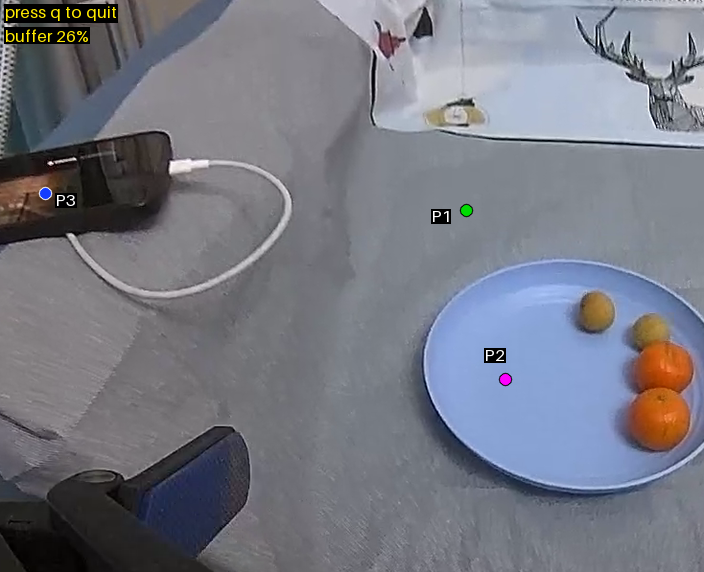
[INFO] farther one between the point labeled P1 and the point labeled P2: point labeled P1
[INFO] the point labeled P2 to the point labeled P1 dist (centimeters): 19
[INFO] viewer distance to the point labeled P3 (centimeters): 37
